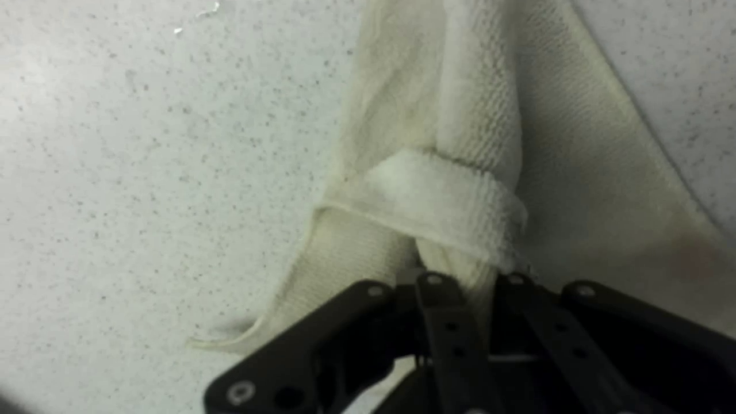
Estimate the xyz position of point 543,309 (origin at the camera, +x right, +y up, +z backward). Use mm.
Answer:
(43, -25, -104)

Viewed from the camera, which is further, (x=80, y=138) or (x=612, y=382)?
(x=80, y=138)

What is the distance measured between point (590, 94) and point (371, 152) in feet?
0.27

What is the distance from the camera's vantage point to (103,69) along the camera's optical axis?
17.7cm

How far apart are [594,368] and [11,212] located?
26.0cm

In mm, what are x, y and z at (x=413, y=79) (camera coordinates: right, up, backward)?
(16, 48, -156)

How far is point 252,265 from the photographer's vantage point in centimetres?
20.1

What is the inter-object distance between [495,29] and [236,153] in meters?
0.11

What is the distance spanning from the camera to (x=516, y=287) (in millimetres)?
123

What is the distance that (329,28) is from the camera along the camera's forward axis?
157 millimetres

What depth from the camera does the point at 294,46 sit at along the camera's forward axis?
0.16 m

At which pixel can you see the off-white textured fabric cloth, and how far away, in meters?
(460, 195), 0.137 meters

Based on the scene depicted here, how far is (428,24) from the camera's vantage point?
149mm

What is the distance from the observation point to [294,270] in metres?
0.19

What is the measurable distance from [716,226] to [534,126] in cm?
8.0

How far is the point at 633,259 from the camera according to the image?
16.8 cm

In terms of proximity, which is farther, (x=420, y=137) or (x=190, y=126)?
(x=190, y=126)
